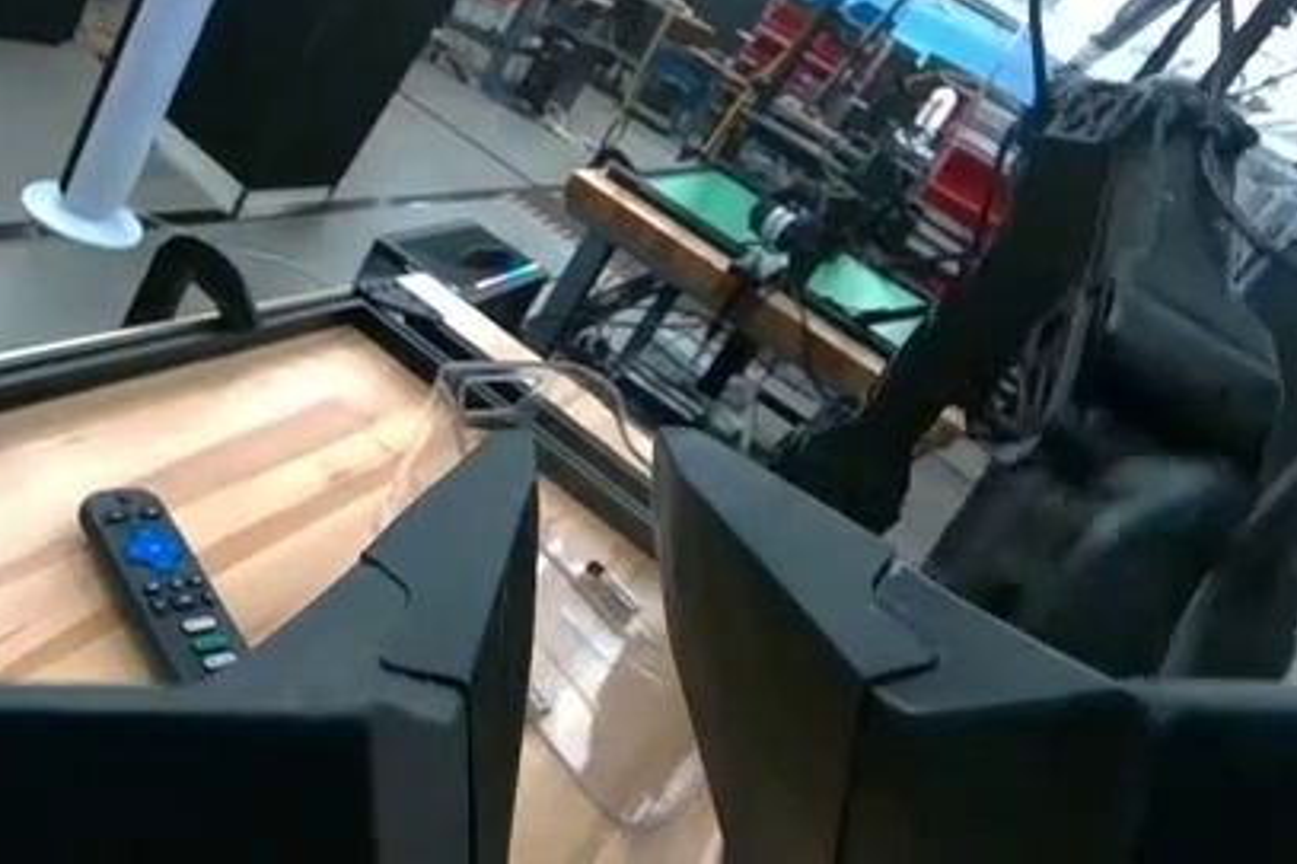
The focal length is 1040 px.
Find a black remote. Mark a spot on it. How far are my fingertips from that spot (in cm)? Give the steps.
Where the fingertips would meet: pixel (608, 479), depth: about 11.0 cm
Black remote: pixel (170, 604), depth: about 45.5 cm
Ahead = object depth - fingertip depth = 45.5 - 11.0 = 34.5 cm
Right of the fingertips: about -16.2 cm
Down from the fingertips: about 11.6 cm
Distance = sqrt(ahead^2 + right^2 + down^2) = sqrt(34.5^2 + (-16.2)^2 + 11.6^2) = 39.8 cm
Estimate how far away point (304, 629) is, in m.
0.064
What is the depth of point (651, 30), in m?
5.065
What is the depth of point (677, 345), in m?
3.289
